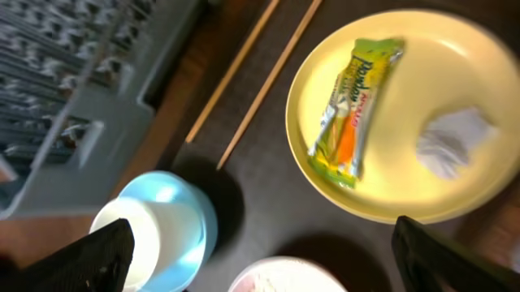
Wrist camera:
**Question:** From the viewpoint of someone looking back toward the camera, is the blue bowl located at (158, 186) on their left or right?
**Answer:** right

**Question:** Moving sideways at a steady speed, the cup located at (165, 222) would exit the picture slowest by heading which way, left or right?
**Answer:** right

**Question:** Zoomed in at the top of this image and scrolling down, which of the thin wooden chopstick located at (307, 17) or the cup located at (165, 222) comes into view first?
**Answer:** the thin wooden chopstick

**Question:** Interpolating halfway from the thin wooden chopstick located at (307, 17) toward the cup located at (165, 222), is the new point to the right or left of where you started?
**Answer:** left

